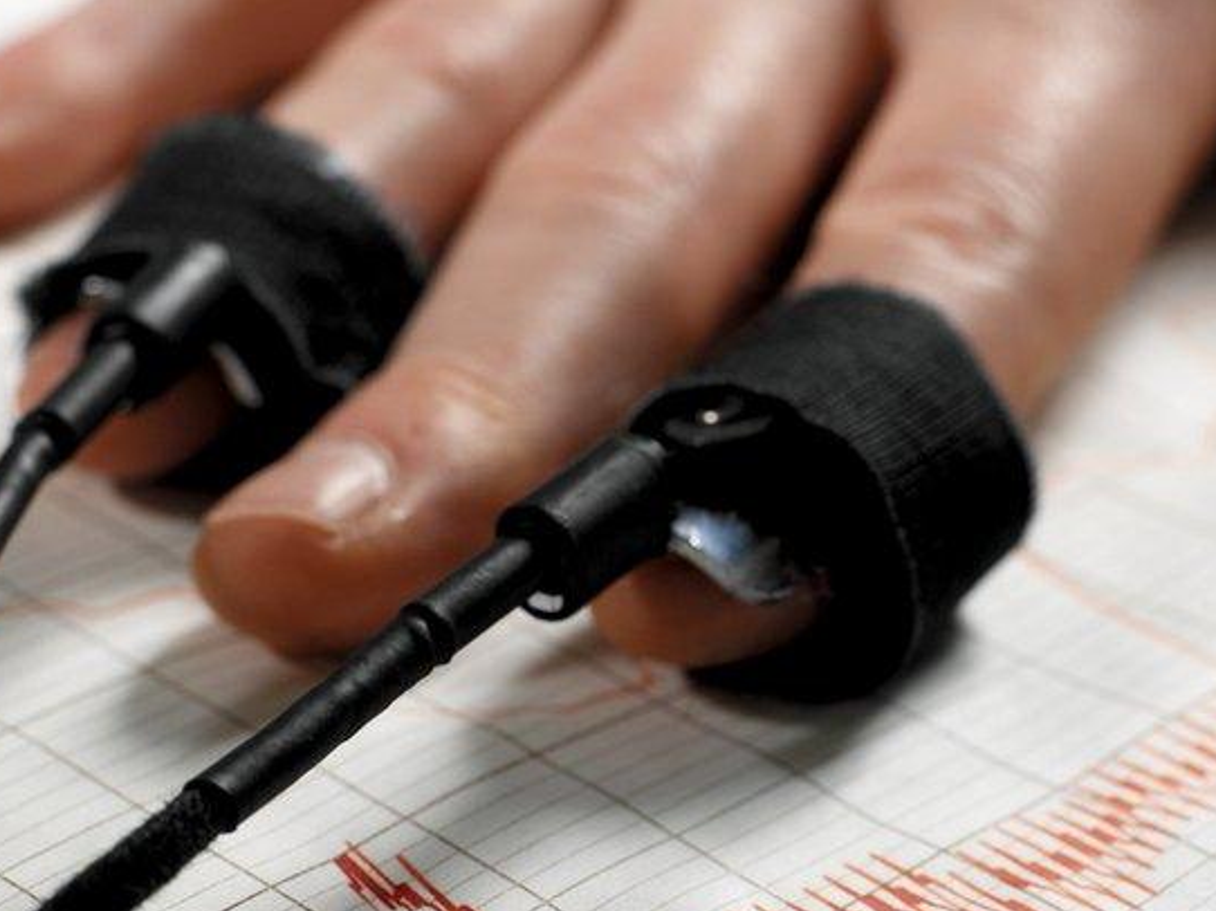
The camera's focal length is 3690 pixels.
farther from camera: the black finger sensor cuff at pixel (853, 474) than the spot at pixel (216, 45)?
No.
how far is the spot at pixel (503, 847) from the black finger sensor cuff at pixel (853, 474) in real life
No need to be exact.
0.04 m.
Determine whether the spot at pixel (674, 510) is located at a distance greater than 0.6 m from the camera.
No.
